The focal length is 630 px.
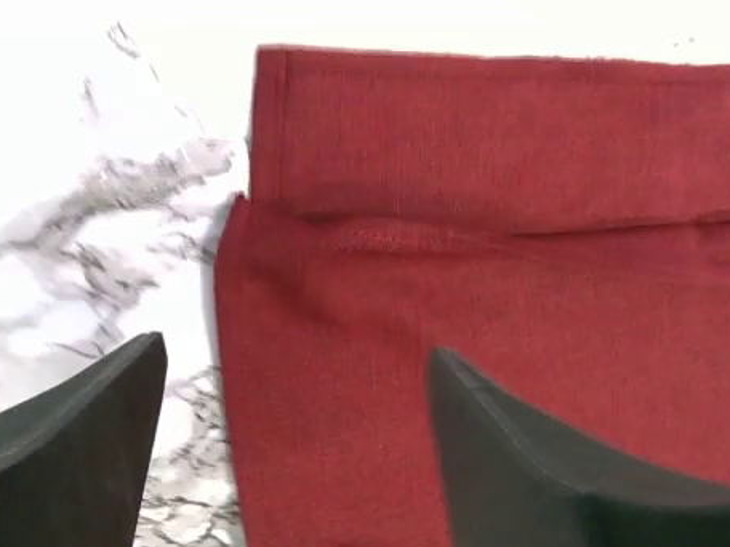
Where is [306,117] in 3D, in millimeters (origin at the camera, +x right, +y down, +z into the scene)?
(-21, -55, 220)

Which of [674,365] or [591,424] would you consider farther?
[674,365]

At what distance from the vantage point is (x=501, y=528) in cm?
9.0

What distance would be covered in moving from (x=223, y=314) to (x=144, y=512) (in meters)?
0.077

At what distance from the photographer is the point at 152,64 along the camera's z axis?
0.194 meters

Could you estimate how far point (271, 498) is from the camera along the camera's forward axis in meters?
0.239

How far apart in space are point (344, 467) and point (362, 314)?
64mm

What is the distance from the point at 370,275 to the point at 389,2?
3.94 inches

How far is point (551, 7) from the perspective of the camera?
10.26 inches

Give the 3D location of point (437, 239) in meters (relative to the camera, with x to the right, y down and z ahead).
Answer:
(0.029, -0.014, 0.254)

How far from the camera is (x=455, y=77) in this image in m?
0.245

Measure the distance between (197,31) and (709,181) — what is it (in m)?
0.256

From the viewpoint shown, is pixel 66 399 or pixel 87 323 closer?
pixel 66 399

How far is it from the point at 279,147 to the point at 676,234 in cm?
20.8

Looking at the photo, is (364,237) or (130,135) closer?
(130,135)

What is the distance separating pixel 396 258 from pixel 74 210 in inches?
4.65

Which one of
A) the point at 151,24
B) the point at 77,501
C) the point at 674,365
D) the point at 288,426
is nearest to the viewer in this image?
the point at 77,501

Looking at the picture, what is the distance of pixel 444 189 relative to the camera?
251 millimetres

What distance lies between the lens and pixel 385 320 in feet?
0.818

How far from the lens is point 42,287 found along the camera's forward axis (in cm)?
19.0

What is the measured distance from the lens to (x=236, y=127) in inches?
8.27

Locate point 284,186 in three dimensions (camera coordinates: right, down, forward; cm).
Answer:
(-2.9, -3.1, 22.1)

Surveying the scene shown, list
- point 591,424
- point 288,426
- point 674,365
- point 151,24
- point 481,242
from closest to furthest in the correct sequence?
point 151,24 < point 288,426 < point 481,242 < point 591,424 < point 674,365
